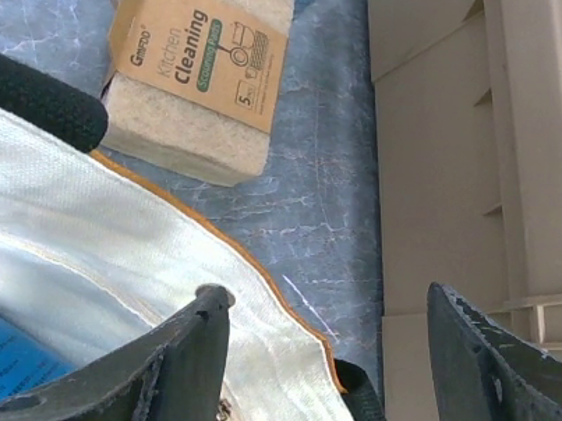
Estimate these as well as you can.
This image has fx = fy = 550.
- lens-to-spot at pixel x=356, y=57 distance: 48.2 cm
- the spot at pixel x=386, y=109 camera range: 45.0 cm
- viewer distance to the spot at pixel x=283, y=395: 21.4 cm
